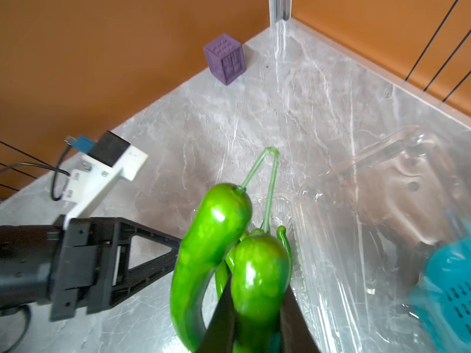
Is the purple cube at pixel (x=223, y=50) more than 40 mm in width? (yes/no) Yes.
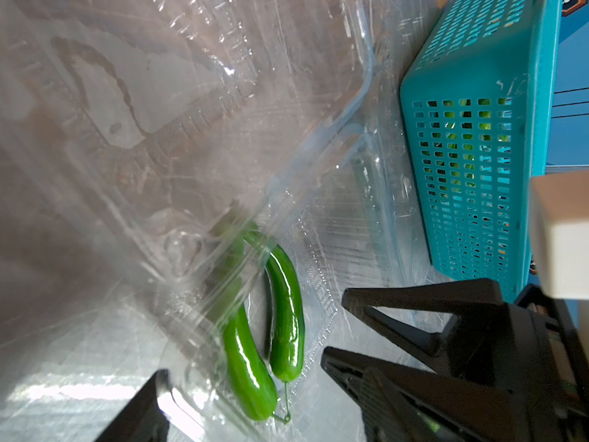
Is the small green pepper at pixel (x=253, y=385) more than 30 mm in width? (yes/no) No.
